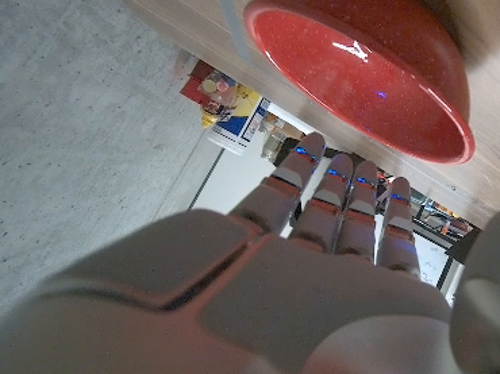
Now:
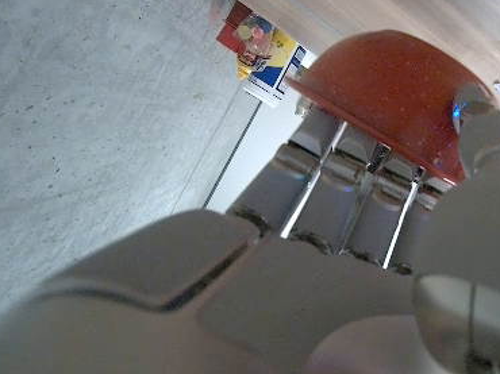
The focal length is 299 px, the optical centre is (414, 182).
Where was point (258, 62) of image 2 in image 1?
[223, 112]
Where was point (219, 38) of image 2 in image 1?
[183, 91]
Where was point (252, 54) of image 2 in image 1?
[216, 104]
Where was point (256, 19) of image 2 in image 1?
[220, 75]
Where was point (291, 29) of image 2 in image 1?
[254, 85]
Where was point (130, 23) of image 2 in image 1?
[93, 86]
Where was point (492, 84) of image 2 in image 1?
hidden
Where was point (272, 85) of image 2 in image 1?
[237, 134]
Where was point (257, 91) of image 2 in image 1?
[221, 139]
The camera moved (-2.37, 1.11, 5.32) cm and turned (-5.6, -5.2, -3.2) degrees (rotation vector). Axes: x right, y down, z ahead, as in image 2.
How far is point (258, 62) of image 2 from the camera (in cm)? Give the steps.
Same point in image 1: (223, 112)
Lens distortion: small, but non-square pixels can throw off triangulation
Depth by eye ~ 88.8 cm
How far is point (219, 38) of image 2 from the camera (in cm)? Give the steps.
Same point in image 1: (183, 91)
Lens distortion: small, but non-square pixels can throw off triangulation
Depth by eye ~ 87.4 cm
